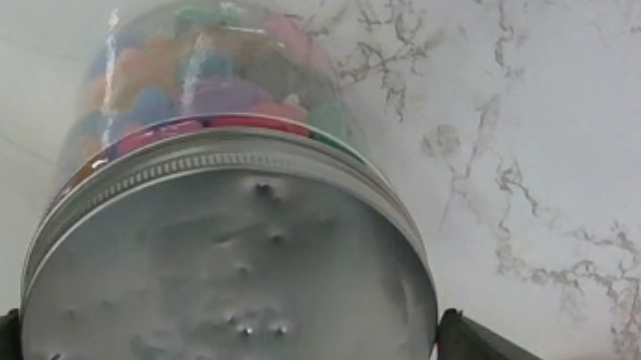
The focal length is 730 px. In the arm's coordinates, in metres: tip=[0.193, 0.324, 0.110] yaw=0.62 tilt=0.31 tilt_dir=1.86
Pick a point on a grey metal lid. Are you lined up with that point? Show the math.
Grey metal lid: pixel (244, 237)
Going straight down, the gripper lands at: (231, 338)
Gap right in the image: about 0.002 m
Gap up in the image: about 0.028 m
Image right, in the arm's axes = (cos(yaw), sin(yaw)) = (cos(0.62), sin(0.62)) = (0.814, 0.581)
Image up, in the arm's axes = (-sin(yaw), cos(yaw)) = (-0.581, 0.814)
Move = gap right * image right + gap up * image up = 0.002 * (0.814, 0.581) + 0.028 * (-0.581, 0.814) = (-0.015, 0.024) m
Target = tip + move = (0.193, 0.324) + (-0.015, 0.024) = (0.178, 0.348) m
Distance to move = sqrt((-0.015)^2 + 0.024^2) = 0.028 m
Lined up (within 0.02 m)? 0.028 >= 0.02, so no
